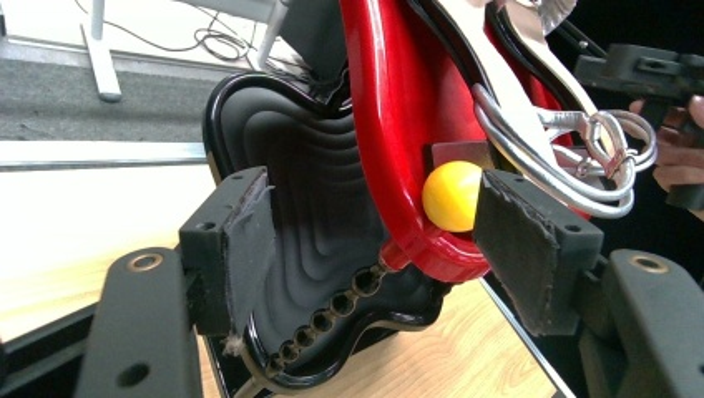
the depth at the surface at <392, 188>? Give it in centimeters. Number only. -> 17.1
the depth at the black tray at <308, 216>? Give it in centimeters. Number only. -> 38.2
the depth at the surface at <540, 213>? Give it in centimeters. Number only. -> 7.9
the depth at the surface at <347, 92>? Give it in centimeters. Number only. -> 42.7
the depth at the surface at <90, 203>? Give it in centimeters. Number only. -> 41.7
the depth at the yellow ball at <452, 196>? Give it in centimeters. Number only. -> 15.5
